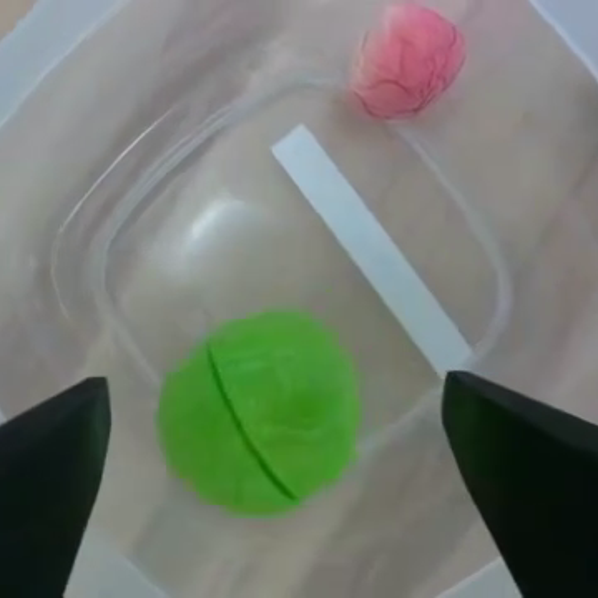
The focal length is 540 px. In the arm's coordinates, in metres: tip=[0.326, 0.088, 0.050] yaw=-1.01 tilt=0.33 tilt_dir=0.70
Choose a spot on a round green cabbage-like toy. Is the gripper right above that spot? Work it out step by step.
Round green cabbage-like toy: at (258, 416)
Spot straight below the gripper: (271, 385)
Gap right in the image: about -0.003 m
Gap up in the image: about -0.006 m
Image right, in the arm's axes = (cos(yaw), sin(yaw)) = (cos(-1.01), sin(-1.01)) = (0.532, -0.847)
Image up, in the arm's axes = (-sin(yaw), cos(yaw)) = (0.847, 0.532)
Move = gap right * image right + gap up * image up = -0.003 * (0.532, -0.847) + (-0.006) * (0.847, 0.532) = (-0.007, -0.001) m
New position = tip + move = (0.326, 0.088) + (-0.007, -0.001) = (0.319, 0.087) m
Distance to move = sqrt((-0.007)^2 + (-0.001)^2) = 0.007 m
Lined up (within 0.02 m)? 0.007 < 0.02, so yes
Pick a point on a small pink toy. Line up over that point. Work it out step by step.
Small pink toy: at (412, 52)
Spot straight below the gripper: (271, 385)
Gap right in the image: about 0.035 m
Gap up in the image: about 0.082 m
Image right, in the arm's axes = (cos(yaw), sin(yaw)) = (cos(-1.01), sin(-1.01)) = (0.532, -0.847)
Image up, in the arm's axes = (-sin(yaw), cos(yaw)) = (0.847, 0.532)
Move = gap right * image right + gap up * image up = 0.035 * (0.532, -0.847) + 0.082 * (0.847, 0.532) = (0.088, 0.014) m
New position = tip + move = (0.326, 0.088) + (0.088, 0.014) = (0.414, 0.102) m
Distance to move = sqrt(0.088^2 + 0.014^2) = 0.089 m
Lined up before moving (within 0.02 m)? 0.089 >= 0.02, so no
